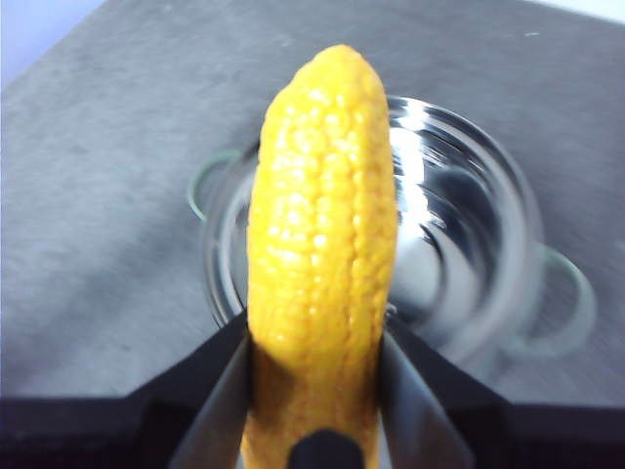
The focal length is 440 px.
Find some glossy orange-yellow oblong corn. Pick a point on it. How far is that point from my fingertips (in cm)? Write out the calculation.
Where the fingertips would meet: at (319, 318), depth ≈ 13.4 cm
Glossy orange-yellow oblong corn: at (321, 226), depth ≈ 9.5 cm
Ahead = object depth − fingertip depth = 9.5 − 13.4 = -3.9 cm
Right of the fingertips ≈ 0.0 cm
Down from the fingertips ≈ -2.7 cm
Straight-line distance = √(ahead² + right² + down²) = √((-3.9)² + 0.0² + (-2.7)²) = 4.7 cm
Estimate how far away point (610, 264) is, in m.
0.401
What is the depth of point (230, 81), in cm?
59.2
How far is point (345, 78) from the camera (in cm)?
9.8
